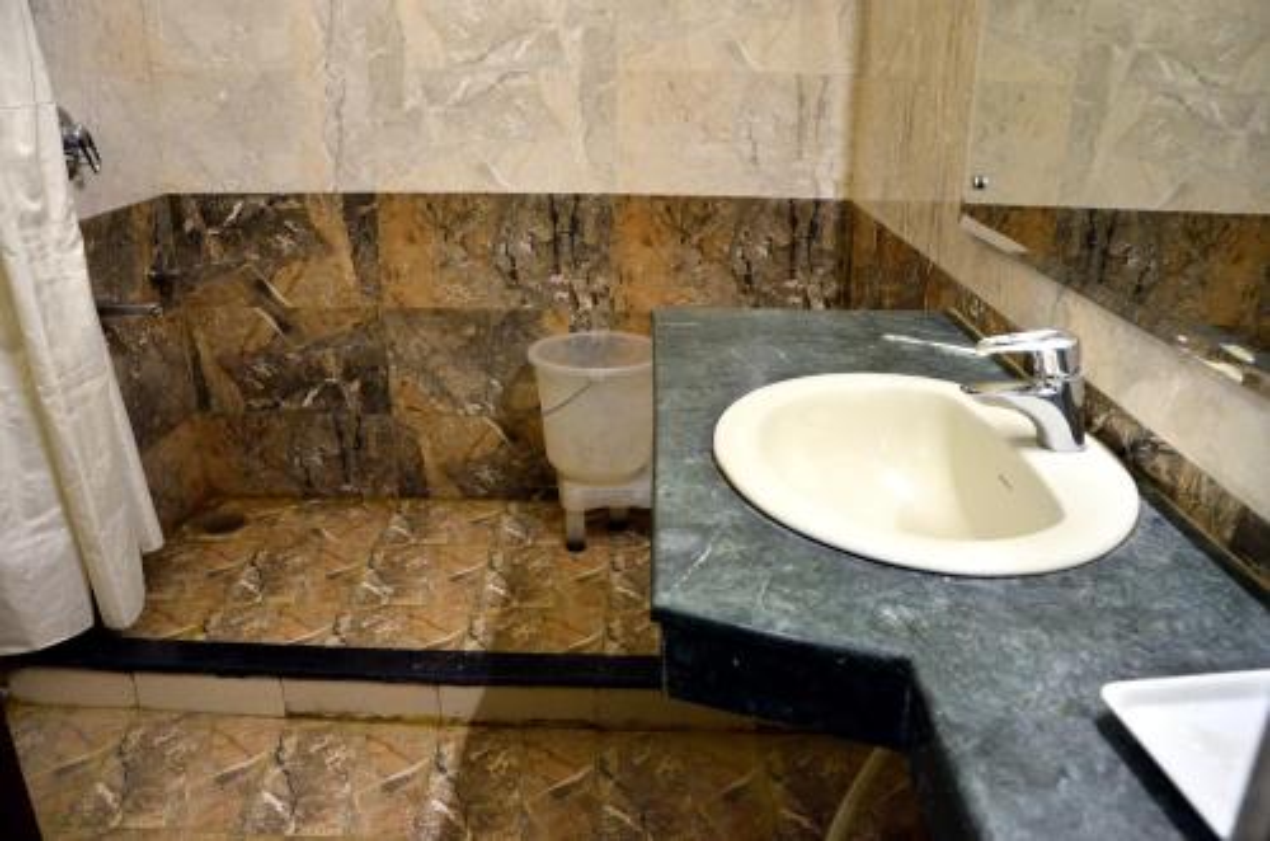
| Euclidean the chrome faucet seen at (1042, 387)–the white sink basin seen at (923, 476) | 0.23m. |
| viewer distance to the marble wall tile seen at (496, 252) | 2.71m. |
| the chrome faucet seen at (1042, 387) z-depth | 1.46m. |
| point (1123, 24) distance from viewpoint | 1.51m. |
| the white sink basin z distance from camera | 1.64m. |
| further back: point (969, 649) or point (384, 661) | Point (384, 661). |
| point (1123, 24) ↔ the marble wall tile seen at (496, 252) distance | 1.51m. |
